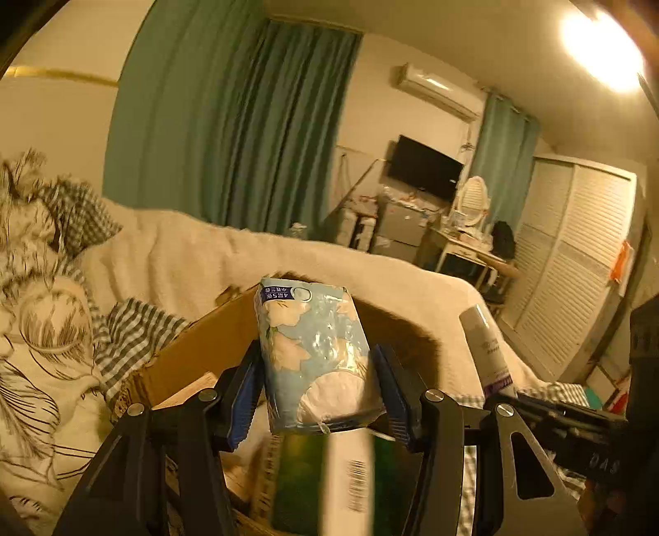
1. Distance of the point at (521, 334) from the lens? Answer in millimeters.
1935 mm
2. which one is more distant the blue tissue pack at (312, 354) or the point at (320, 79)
the point at (320, 79)
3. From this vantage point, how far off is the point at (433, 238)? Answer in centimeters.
221.2 cm
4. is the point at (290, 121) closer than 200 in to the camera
yep
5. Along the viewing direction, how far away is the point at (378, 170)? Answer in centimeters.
212.0 cm
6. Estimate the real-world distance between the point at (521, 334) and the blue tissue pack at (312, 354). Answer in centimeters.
280.7 cm
